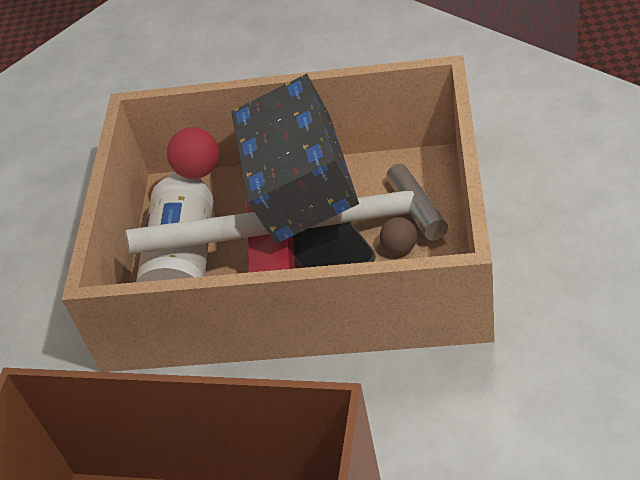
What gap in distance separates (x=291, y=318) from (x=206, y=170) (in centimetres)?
21.7

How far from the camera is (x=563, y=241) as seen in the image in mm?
1041

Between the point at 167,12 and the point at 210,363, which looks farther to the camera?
the point at 167,12

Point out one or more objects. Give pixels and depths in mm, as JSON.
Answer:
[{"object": "hammer", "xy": [253, 226], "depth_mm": 1014}, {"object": "box", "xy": [292, 159], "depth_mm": 974}]

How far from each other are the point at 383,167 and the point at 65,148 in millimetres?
416

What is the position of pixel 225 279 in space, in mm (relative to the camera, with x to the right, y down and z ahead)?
(-87, 37, 914)

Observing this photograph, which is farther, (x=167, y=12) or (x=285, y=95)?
(x=167, y=12)

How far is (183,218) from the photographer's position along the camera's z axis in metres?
1.048

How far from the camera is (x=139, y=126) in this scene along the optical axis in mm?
1145

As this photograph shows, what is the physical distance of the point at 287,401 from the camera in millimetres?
780

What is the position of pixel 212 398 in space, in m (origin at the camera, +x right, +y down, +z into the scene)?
(-0.086, 0.127, 0.793)

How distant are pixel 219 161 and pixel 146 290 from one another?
0.304 meters

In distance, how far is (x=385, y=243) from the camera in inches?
40.87

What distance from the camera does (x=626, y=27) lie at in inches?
91.76

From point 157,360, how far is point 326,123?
0.299 meters

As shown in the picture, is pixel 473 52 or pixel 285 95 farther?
pixel 473 52

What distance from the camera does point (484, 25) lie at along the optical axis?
1.791 m

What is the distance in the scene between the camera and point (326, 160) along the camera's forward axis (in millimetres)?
948
